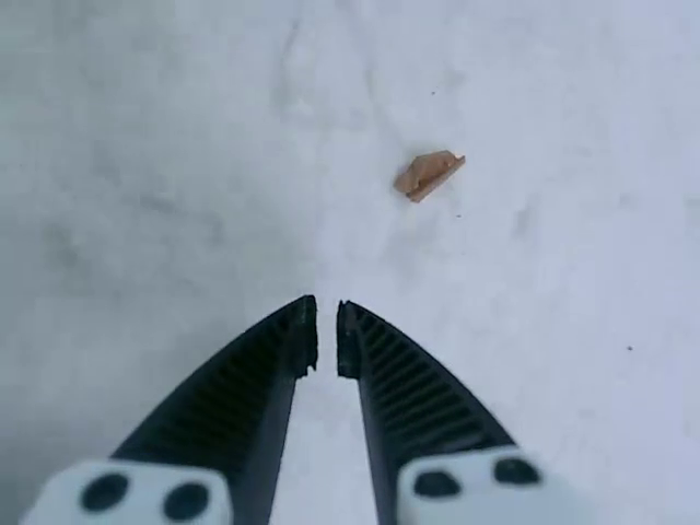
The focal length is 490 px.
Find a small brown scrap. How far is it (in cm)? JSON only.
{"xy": [429, 176], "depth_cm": 17.2}
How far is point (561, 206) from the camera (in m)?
0.177
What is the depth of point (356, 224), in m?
0.171
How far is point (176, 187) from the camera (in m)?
0.165
